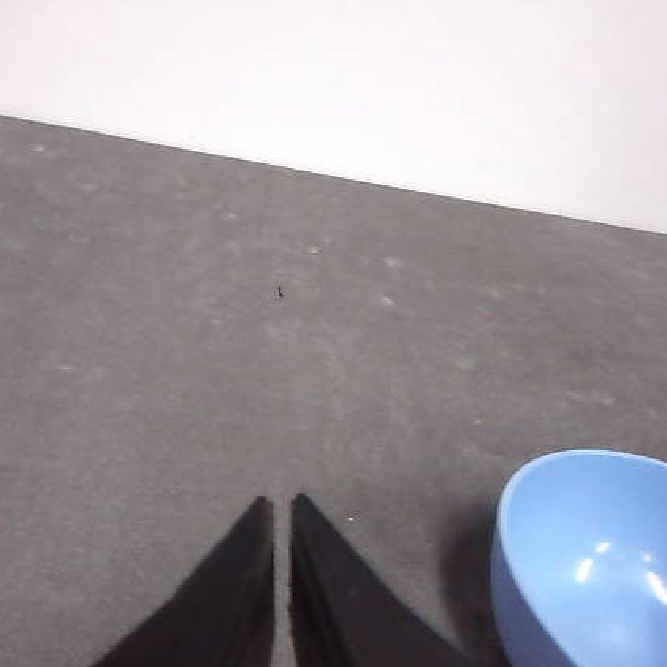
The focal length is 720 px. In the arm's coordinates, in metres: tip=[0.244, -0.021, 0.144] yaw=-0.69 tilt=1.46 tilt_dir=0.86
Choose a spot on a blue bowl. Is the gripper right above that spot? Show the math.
Blue bowl: at (636, 566)
Where the gripper would land: below the picture
Offset right in the picture ≈ 0.165 m
Offset up in the picture ≈ 0.126 m
Picture right, in the arm's axes = (cos(yaw), sin(yaw)) = (cos(-0.69), sin(-0.69)) = (0.771, -0.637)
Picture up, in the arm's axes = (-sin(yaw), cos(yaw)) = (0.637, 0.771)
Move = offset right × picture right + offset up × picture up = 0.165 × (0.771, -0.637) + 0.126 × (0.637, 0.771) = (0.207, -0.008) m
New position = tip + move = (0.244, -0.021) + (0.207, -0.008) = (0.451, -0.029) m
Length of the move = √(0.207² + (-0.008)²) = 0.207 m
Lined up (within 0.02 m)? 0.207 ≥ 0.02, so no
